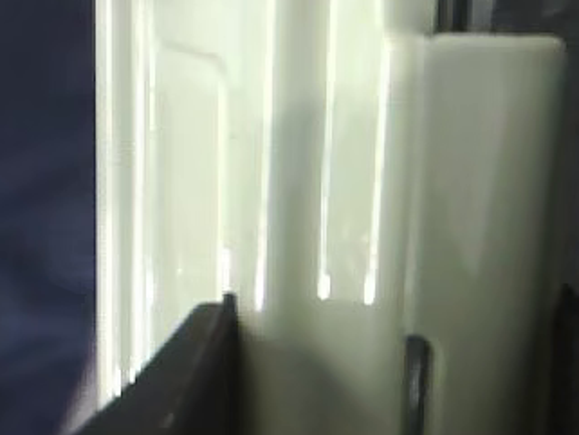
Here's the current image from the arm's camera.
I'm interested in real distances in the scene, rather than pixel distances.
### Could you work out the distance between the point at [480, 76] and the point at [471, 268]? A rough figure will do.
0.02m

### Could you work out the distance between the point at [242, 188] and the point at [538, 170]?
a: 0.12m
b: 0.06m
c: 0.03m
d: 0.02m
c

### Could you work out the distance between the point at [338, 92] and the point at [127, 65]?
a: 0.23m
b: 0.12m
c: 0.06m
c

